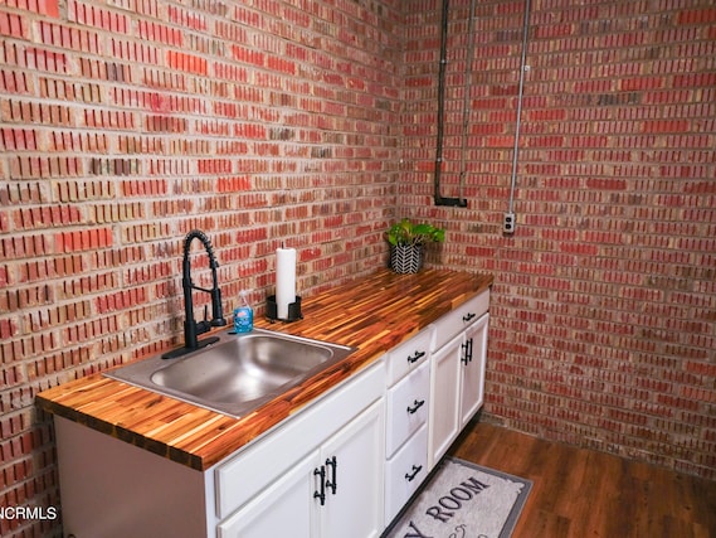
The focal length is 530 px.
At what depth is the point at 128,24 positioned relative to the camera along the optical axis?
1.53 meters

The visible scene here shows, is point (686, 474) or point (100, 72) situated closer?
point (100, 72)

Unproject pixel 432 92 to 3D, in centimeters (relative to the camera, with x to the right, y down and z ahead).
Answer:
(42, -101, 305)

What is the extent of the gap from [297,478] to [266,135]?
4.32ft

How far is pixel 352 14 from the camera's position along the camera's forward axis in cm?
261

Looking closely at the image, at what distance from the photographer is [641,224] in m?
2.65

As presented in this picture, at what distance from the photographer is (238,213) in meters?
2.03

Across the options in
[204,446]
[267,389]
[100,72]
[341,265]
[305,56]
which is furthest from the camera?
[341,265]

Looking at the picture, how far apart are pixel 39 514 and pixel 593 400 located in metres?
2.58

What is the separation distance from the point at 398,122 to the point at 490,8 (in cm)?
76

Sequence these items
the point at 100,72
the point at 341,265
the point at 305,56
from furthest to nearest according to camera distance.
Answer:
the point at 341,265, the point at 305,56, the point at 100,72

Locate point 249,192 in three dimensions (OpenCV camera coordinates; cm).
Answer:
(-43, -30, 208)

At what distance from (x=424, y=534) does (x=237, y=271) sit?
134 cm

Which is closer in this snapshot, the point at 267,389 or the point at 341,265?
the point at 267,389

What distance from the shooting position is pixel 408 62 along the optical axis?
3.08 meters

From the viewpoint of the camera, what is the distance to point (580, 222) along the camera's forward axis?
277 cm

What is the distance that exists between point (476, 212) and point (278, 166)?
4.21 feet

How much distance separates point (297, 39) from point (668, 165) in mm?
1828

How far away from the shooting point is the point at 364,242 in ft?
9.64

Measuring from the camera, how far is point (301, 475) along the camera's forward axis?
4.91 ft

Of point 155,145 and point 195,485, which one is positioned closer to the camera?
point 195,485

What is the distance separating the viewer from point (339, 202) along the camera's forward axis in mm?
2684

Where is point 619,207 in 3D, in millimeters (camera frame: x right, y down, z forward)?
(1306, -308, 2677)
